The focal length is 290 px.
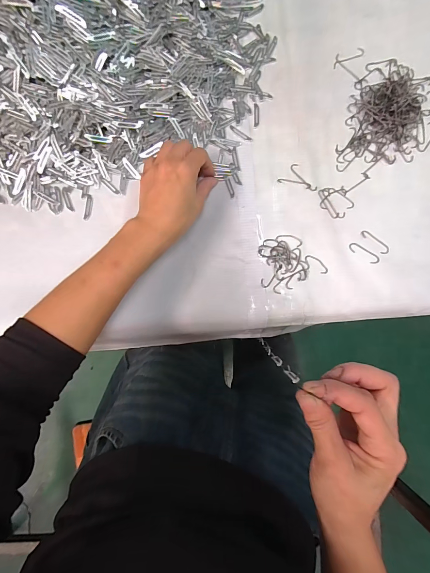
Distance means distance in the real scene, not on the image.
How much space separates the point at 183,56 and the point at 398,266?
1.232 ft

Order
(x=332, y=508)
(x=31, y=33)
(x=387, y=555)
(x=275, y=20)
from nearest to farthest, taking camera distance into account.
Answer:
(x=332, y=508) < (x=31, y=33) < (x=275, y=20) < (x=387, y=555)

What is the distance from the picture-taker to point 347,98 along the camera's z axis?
14.85 inches

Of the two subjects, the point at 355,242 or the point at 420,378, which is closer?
the point at 355,242

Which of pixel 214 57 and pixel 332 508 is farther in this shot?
pixel 214 57

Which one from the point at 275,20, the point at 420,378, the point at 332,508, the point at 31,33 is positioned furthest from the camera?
the point at 420,378

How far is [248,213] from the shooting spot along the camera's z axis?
36.9cm

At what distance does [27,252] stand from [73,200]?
0.085 meters

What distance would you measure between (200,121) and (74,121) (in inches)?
5.97

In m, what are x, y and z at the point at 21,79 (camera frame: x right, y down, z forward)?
(-0.222, -0.239, 0.332)

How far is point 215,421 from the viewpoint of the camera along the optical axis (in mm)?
380

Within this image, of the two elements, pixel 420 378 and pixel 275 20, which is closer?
pixel 275 20

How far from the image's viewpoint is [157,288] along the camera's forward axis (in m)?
0.354

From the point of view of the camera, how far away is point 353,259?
369 millimetres

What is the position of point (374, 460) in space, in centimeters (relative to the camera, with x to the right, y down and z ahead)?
(11.0, 12.0, 20.0)

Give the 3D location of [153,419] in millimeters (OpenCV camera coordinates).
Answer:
(-80, 171, 373)

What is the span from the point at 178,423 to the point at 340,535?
204 millimetres

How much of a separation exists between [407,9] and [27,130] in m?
0.506

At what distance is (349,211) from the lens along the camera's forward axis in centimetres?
37.3

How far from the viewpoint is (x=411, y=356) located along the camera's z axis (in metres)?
1.154

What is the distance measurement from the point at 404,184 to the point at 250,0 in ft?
1.028

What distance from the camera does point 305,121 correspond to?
1.237 ft

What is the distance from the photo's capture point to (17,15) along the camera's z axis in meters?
0.317
